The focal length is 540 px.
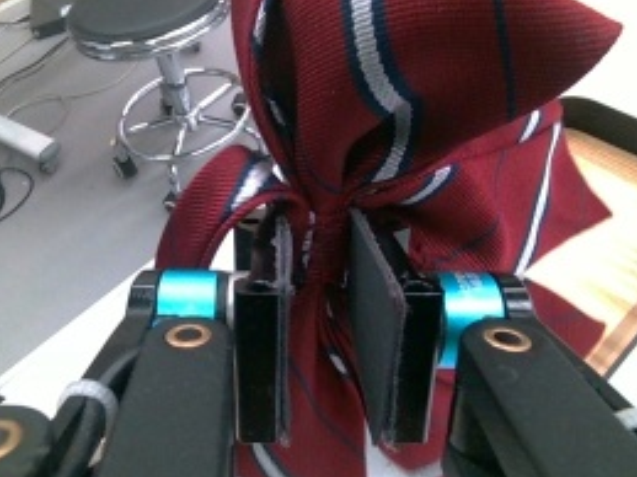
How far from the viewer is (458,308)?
8.1cm

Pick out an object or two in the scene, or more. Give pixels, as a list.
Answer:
- bunched red striped tie (409,92)

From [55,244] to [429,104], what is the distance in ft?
4.100

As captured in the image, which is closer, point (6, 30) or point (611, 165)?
point (611, 165)

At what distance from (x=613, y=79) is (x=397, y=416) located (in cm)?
33.5

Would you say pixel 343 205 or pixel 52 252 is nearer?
pixel 343 205

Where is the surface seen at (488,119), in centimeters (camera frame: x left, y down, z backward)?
(-2.7, -1.9, -8.8)

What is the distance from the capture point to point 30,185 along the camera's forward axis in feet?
4.262

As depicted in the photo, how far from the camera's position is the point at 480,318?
7.7cm

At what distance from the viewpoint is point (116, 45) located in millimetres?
880

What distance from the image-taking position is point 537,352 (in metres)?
0.070

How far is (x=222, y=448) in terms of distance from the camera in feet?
0.173

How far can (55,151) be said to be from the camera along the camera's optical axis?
4.312 feet

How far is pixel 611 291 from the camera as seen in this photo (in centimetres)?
23.6

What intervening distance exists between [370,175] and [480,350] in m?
0.037

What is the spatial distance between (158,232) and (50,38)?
1061mm

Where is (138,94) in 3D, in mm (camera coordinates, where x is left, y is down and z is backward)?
(433, -347, -1243)

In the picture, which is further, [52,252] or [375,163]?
[52,252]
